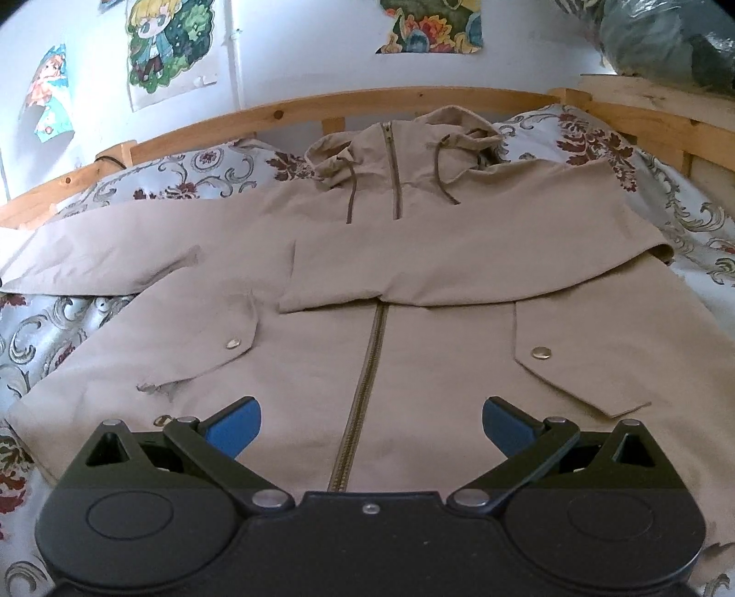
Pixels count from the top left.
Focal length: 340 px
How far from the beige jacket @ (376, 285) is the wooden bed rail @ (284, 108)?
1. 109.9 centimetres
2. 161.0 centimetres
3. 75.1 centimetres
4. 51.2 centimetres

4.

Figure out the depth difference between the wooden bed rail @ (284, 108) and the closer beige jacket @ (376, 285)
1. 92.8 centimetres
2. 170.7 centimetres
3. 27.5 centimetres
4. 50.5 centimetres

3.

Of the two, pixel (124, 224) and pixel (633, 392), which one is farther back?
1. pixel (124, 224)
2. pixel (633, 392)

1.

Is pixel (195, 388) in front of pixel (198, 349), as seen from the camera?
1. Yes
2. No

1.

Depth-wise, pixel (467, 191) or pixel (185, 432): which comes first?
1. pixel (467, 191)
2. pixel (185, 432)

2.

